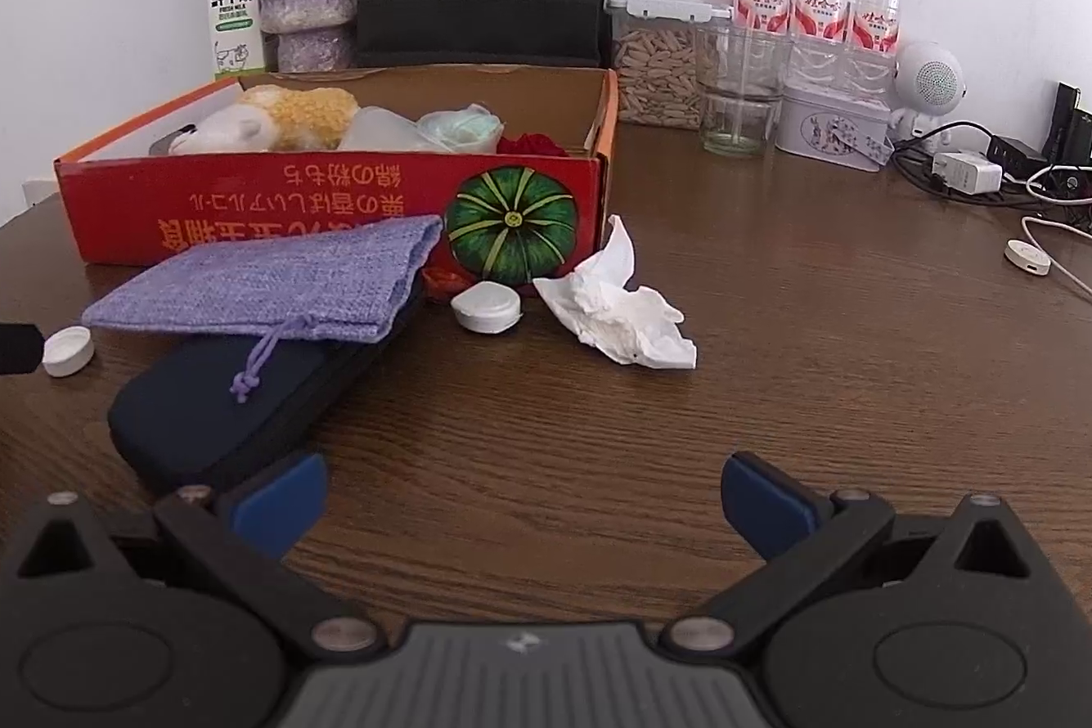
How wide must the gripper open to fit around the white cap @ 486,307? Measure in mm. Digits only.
28
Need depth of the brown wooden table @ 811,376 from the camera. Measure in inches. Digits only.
9.3
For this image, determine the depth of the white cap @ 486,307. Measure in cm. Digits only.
25.4
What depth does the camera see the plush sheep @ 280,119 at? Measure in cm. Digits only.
36.5
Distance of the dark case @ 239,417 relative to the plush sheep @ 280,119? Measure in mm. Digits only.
261
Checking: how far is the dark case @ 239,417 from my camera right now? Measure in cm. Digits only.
17.2
